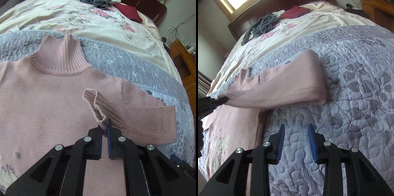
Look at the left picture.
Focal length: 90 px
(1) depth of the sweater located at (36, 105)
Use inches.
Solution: Approximately 6.3 inches
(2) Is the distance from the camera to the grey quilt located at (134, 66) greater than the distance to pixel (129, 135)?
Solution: Yes
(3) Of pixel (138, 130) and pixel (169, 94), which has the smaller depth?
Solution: Pixel (138, 130)
